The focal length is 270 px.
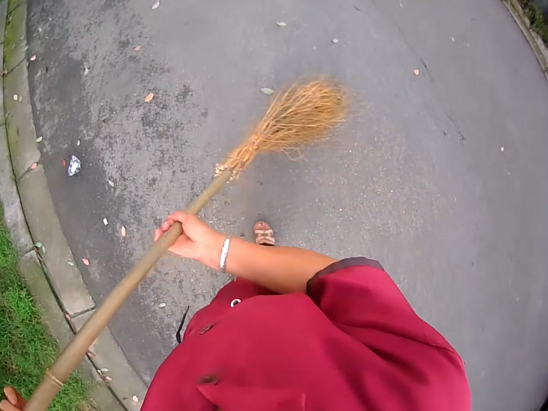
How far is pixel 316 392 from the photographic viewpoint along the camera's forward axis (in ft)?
0.53

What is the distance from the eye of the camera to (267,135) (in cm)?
93.6

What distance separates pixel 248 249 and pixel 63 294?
58.92 inches

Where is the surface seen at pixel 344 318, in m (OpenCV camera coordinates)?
(0.071, 0.109, 0.244)

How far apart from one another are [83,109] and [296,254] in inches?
58.65

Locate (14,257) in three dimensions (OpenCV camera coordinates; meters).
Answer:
(-1.515, 0.296, 1.021)

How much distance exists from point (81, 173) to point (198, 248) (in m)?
1.22

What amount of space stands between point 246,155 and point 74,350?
64.3cm

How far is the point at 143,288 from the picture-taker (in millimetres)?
1258

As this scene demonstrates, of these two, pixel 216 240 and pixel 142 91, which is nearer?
pixel 216 240

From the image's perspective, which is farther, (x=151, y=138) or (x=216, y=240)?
(x=151, y=138)

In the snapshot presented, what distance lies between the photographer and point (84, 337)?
247mm

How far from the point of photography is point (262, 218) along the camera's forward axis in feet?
4.40

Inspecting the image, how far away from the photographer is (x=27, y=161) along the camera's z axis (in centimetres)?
111.9

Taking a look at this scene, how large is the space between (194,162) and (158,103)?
0.39m

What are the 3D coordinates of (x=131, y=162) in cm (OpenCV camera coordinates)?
(-73.2, -23.2, 125.7)

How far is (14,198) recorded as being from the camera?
1.06m

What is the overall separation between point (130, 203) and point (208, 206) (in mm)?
417

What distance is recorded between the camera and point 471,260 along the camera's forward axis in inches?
54.93

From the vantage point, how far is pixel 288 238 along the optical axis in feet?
4.38
